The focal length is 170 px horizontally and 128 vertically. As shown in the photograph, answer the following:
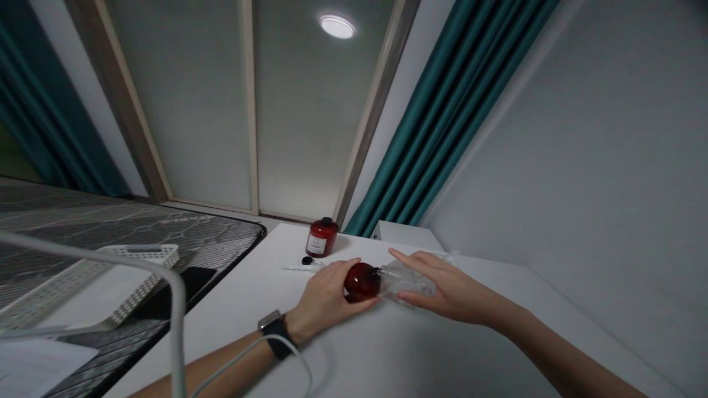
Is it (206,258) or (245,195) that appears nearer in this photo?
(206,258)

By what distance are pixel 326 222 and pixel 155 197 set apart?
2350mm

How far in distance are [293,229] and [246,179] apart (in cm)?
126.8

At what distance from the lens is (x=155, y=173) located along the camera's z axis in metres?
1.629

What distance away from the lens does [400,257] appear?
10.93 inches

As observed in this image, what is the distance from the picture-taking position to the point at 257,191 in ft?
5.465

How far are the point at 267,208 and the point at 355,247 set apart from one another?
1550 mm

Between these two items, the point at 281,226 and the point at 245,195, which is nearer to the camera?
the point at 281,226

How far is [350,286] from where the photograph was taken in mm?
284

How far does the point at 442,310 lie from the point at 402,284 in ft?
0.194

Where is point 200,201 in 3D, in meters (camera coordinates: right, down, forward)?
(-1.540, -0.004, 1.747)

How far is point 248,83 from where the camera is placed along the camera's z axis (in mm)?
1072

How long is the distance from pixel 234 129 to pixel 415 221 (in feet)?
5.474

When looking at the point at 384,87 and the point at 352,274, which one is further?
the point at 384,87

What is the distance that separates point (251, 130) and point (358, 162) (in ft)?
2.737

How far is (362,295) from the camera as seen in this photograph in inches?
11.19

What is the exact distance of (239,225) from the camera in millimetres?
828

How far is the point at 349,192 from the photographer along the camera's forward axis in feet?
4.587

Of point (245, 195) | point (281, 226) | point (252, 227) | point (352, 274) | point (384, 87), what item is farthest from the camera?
point (245, 195)

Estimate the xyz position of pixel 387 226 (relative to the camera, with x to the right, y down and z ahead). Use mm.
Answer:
(250, 242, 1289)

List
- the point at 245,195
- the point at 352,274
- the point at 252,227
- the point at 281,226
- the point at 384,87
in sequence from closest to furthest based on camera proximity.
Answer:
the point at 352,274, the point at 281,226, the point at 252,227, the point at 384,87, the point at 245,195

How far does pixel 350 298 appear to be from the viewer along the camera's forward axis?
28.2cm

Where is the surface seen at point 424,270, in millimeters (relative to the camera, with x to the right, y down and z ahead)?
(103, 133, 252)
